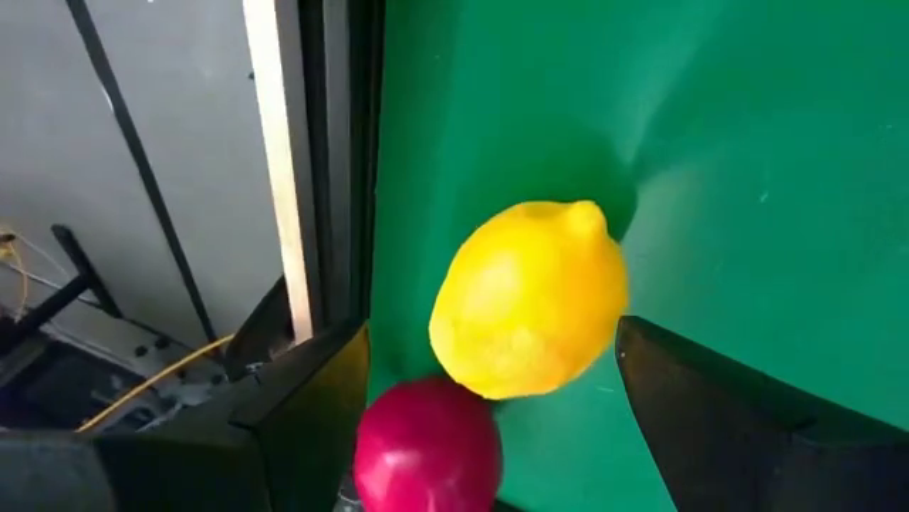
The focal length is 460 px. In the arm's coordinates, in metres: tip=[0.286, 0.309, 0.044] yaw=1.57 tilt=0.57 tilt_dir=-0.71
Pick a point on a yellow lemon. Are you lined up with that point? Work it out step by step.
Yellow lemon: pixel (527, 296)
Where the gripper would land: (508, 320)
Gap right in the picture ≈ 0.003 m
Gap up in the picture ≈ 0.006 m
Picture right, in the arm's axes = (cos(yaw), sin(yaw)) = (cos(1.57), sin(1.57)) = (0.001, 1.000)
Picture up, in the arm's axes = (-sin(yaw), cos(yaw)) = (-1.000, 0.001)
Move = gap right · picture right + gap up · picture up = 0.003 · (0.001, 1.000) + 0.006 · (-1.000, 0.001) = (-0.006, 0.003) m
Target = tip + move = (0.286, 0.309) + (-0.006, 0.003) = (0.280, 0.312) m
Distance to move = √((-0.006)² + 0.003²) = 0.007 m
Lined up (within 0.02 m)? 0.007 < 0.02, so yes
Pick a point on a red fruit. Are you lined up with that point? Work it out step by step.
Red fruit: pixel (428, 441)
Where the gripper would land: (508, 320)
Gap right in the picture ≈ -0.027 m
Gap up in the picture ≈ -0.088 m
Picture right, in the arm's axes = (cos(yaw), sin(yaw)) = (cos(1.57), sin(1.57)) = (0.001, 1.000)
Picture up, in the arm's axes = (-sin(yaw), cos(yaw)) = (-1.000, 0.001)
Move = gap right · picture right + gap up · picture up = -0.027 · (0.001, 1.000) + (-0.088) · (-1.000, 0.001) = (0.088, -0.027) m
Target = tip + move = (0.286, 0.309) + (0.088, -0.027) = (0.374, 0.282) m
Distance to move = √(0.088² + (-0.027)²) = 0.092 m
Lined up (within 0.02 m)? 0.092 ≥ 0.02, so no
